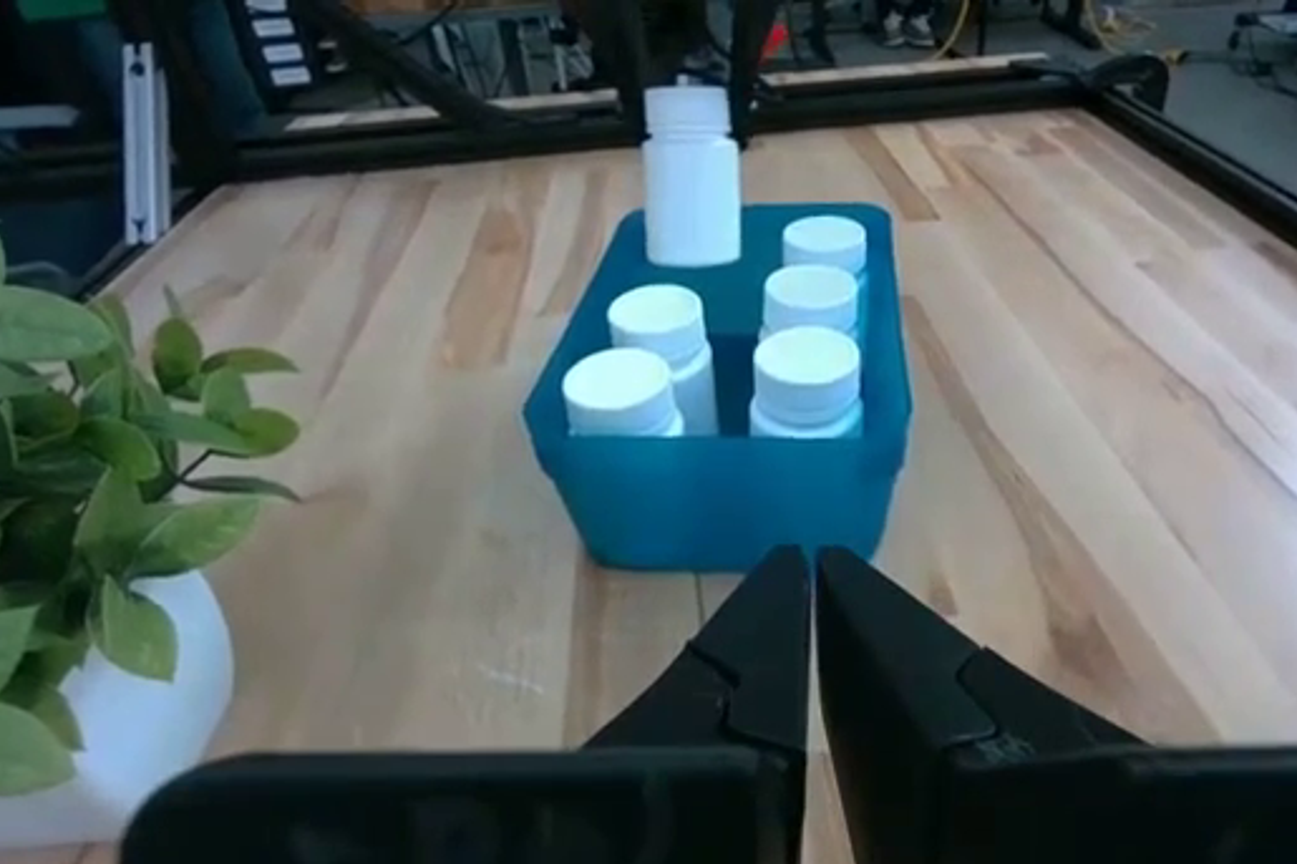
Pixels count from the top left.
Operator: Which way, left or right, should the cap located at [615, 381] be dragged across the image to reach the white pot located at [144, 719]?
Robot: Left
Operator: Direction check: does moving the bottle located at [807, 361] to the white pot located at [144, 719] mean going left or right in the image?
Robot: Left
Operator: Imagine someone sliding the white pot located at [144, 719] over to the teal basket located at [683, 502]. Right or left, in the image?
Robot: Right
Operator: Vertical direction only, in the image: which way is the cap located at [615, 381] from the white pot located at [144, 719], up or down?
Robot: Up
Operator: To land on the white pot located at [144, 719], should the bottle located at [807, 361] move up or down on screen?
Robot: Down
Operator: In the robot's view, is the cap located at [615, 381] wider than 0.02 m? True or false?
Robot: True
